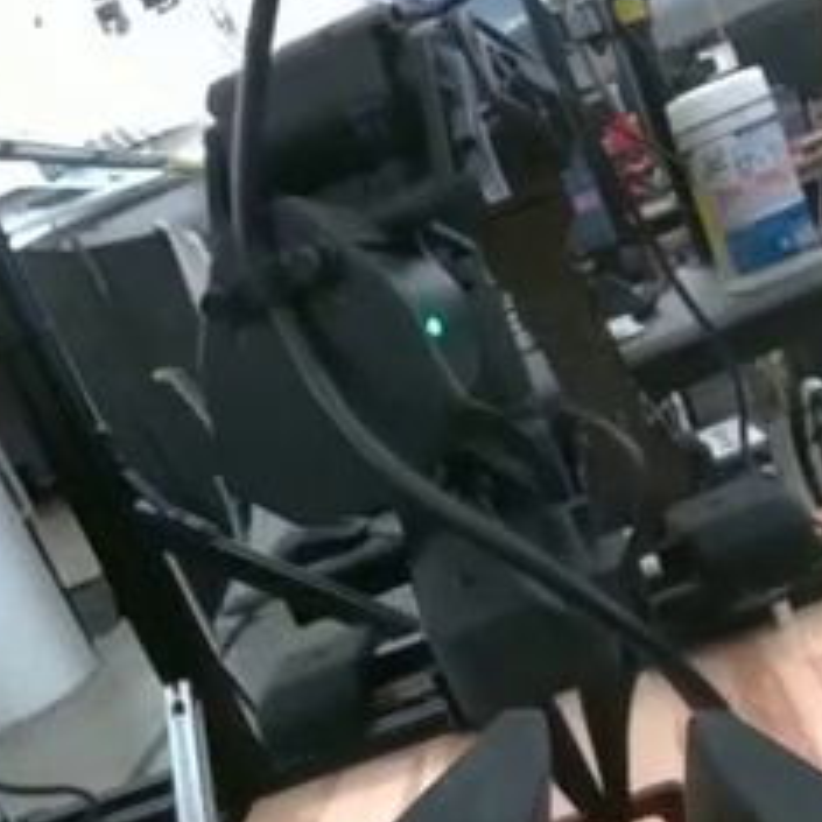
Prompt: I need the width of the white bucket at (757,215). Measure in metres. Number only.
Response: 0.097

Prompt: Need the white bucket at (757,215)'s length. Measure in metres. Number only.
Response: 0.200

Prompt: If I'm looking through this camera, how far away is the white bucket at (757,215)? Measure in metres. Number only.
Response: 1.182

